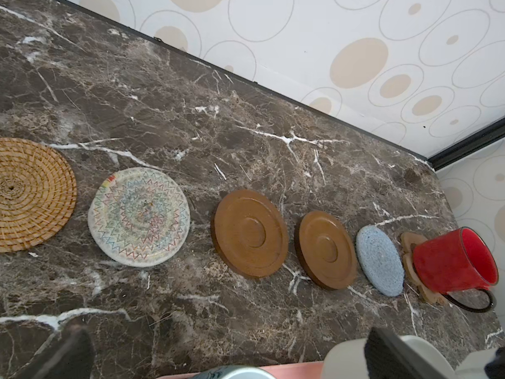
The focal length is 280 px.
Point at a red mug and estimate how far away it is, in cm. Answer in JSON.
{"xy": [453, 261], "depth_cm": 43.9}
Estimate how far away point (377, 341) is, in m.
0.09
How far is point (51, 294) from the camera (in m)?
0.24
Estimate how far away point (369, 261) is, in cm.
44.3
